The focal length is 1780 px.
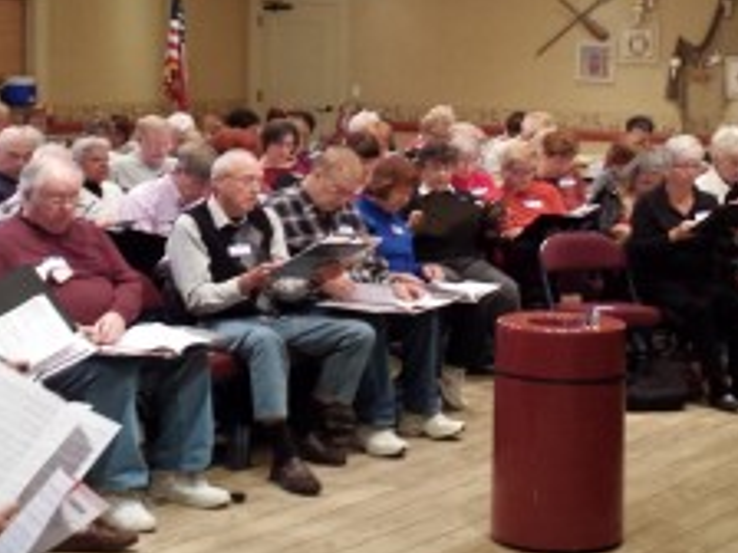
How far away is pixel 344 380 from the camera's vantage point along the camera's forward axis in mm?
6726

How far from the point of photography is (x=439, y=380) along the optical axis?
7.53 meters

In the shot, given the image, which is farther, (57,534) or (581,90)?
(581,90)

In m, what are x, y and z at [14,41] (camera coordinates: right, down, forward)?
(-2.87, -1.91, 14.30)

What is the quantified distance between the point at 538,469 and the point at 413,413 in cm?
176

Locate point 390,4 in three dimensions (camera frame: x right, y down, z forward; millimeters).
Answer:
(193, -2460, 16069)

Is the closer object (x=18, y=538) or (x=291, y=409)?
(x=18, y=538)

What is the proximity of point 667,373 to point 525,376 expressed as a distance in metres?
2.61

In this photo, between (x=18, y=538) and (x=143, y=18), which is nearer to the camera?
(x=18, y=538)

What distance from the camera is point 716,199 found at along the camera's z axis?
8.53m

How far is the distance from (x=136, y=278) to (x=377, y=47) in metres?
9.93

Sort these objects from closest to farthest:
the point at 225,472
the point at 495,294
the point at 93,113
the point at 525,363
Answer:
the point at 525,363 < the point at 225,472 < the point at 495,294 < the point at 93,113

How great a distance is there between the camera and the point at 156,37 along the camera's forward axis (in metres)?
15.6

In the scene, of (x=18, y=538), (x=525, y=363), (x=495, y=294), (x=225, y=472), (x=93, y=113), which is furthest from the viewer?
(x=93, y=113)

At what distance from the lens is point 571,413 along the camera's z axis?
5.57m

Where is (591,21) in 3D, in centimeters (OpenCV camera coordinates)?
(186, -214, 1494)

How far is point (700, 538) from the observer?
232 inches

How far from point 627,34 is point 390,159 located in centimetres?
774

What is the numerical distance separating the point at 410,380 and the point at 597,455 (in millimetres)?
1760

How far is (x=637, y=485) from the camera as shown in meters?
6.58

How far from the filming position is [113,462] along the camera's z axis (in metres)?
5.87

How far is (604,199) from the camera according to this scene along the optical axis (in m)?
9.08

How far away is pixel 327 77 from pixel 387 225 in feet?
29.7
